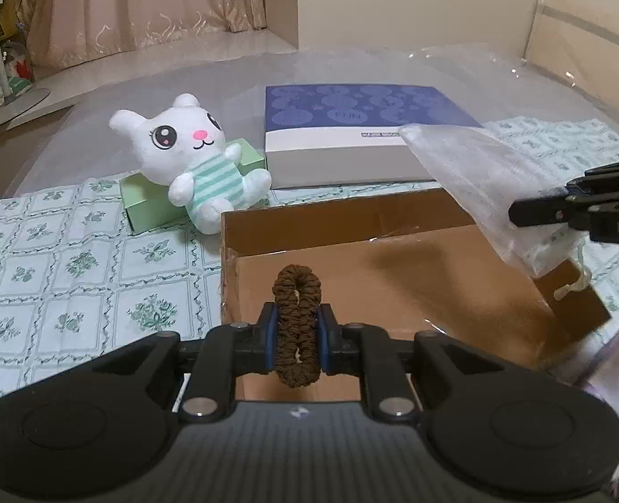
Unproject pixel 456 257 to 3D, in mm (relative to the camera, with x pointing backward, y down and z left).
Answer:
(-351, 8, -165)

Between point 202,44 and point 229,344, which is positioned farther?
point 202,44

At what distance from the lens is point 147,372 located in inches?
2.73

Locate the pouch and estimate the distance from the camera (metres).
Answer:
(478,169), 0.208 metres

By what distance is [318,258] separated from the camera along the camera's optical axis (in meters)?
0.350

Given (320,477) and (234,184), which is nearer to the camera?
(320,477)

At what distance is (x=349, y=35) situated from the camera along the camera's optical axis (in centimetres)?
105.7

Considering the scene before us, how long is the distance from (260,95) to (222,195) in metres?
0.402

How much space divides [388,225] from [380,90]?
352mm

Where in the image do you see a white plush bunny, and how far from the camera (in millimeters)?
(190, 159), 327 millimeters

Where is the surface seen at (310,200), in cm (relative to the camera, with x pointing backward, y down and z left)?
(-42.6, -6.5, -0.1)

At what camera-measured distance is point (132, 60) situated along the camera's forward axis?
1.194 meters

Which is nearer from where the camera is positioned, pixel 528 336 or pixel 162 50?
pixel 528 336

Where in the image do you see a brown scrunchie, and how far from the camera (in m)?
(297, 300), 0.130 m

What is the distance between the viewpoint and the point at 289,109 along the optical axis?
19.46 inches

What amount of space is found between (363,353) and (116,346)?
27.7 centimetres

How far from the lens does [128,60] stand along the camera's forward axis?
1.208 m

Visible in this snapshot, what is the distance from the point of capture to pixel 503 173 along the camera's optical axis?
0.197 metres

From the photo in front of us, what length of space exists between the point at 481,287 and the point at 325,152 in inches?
9.78

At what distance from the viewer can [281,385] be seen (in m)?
0.251

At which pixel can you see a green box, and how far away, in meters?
[150, 200], 0.363 meters

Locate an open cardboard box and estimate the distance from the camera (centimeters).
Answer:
[397,267], 34.2 centimeters
